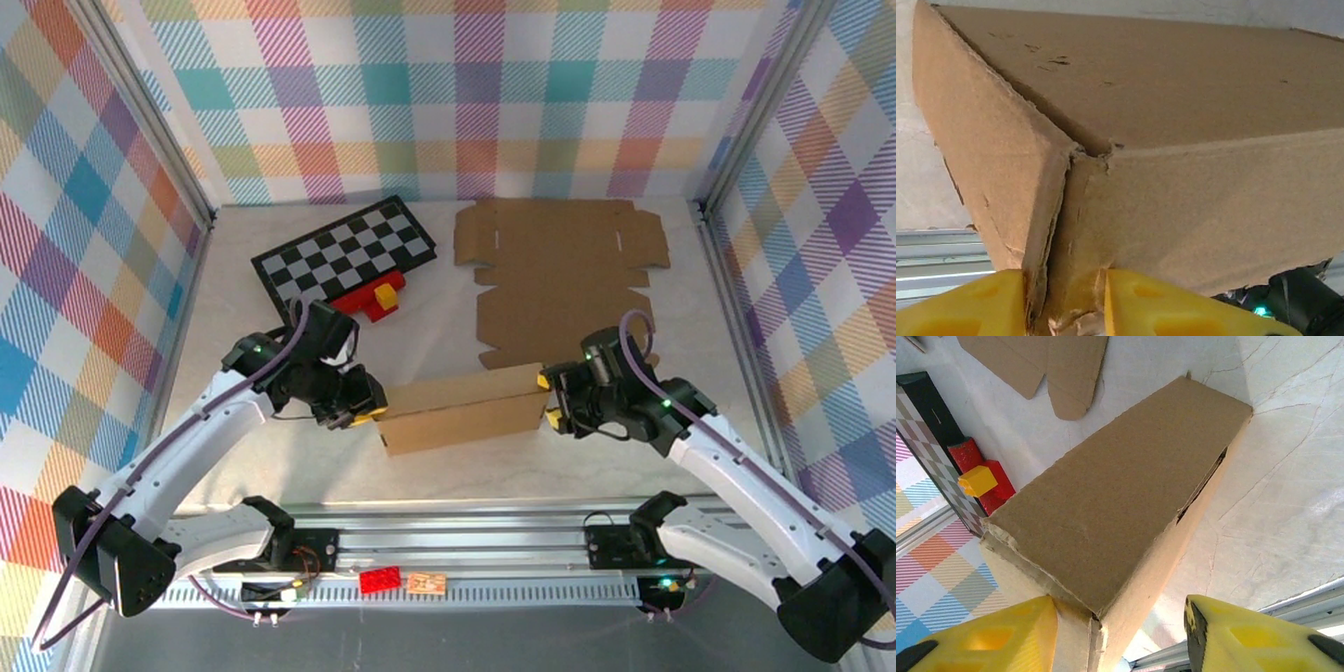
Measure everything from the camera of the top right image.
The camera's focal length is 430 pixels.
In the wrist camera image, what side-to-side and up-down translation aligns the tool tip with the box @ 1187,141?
Right 2.6 cm / up 3.1 cm.
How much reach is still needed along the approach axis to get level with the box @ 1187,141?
1.1 cm.
